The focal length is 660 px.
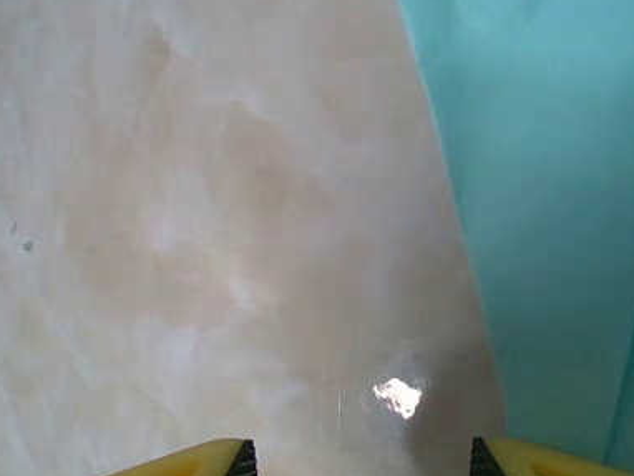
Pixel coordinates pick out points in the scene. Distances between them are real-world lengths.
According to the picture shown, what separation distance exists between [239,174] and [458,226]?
5.0cm

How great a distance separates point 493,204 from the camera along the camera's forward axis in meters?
0.094

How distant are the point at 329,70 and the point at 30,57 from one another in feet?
0.363

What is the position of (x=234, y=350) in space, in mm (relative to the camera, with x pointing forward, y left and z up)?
(131, 16, -22)

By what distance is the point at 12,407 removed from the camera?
19.3 cm

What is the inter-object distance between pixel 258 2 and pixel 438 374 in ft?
0.255

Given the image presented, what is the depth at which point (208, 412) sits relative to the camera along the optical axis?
5.37 inches

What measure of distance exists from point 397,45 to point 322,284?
43 millimetres

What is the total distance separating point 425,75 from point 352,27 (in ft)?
0.059

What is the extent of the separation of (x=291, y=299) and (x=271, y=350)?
0.037ft

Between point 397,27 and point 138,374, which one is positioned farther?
point 138,374

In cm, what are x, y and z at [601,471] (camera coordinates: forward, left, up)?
(7.6, -3.4, -2.8)

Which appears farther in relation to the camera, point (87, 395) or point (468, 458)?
point (87, 395)

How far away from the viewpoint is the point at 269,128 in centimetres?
12.4

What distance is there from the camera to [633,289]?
8.1 centimetres

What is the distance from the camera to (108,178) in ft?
0.525

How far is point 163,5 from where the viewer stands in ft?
0.480

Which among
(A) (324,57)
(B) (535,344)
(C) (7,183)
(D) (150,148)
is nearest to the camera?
(B) (535,344)

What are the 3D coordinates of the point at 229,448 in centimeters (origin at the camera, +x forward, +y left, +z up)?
(8.7, 1.1, -2.8)

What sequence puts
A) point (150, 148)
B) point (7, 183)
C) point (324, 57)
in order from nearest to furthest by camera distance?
1. point (324, 57)
2. point (150, 148)
3. point (7, 183)

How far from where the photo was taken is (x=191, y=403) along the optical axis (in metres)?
0.140

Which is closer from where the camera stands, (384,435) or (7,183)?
(384,435)

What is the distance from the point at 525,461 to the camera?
0.080m
